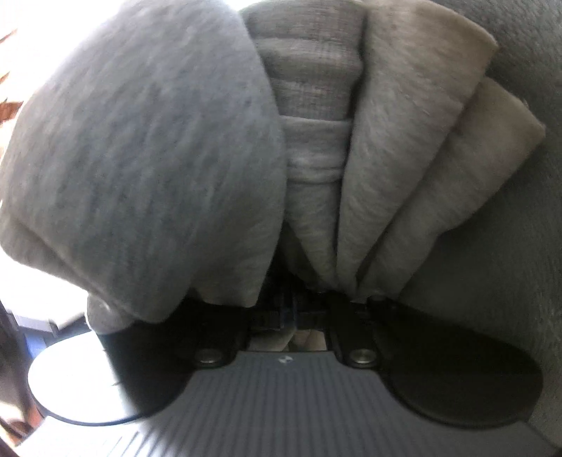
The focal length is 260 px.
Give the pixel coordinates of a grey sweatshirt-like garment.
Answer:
[139, 140]

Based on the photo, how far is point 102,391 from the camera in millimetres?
39

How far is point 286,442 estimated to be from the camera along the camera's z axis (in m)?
0.035

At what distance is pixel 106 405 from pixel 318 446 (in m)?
0.043

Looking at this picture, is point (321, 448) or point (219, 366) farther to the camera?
point (219, 366)

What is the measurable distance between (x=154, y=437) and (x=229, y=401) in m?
0.018

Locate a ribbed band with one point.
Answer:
(309, 87)

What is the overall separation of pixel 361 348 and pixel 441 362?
0.022 meters

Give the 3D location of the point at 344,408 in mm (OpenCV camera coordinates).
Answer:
(12, 36, 43)

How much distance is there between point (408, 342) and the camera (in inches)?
2.51

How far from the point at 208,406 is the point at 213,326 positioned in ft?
0.112

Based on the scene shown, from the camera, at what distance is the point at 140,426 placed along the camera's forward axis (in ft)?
0.110

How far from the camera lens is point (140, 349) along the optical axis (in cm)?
5.7

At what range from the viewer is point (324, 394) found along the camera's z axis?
0.048 metres

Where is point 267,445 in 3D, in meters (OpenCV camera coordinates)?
(-0.003, 0.037, 0.034)

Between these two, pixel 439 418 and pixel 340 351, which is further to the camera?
pixel 340 351

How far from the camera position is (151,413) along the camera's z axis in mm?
37

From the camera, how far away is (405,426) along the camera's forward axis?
0.119 ft
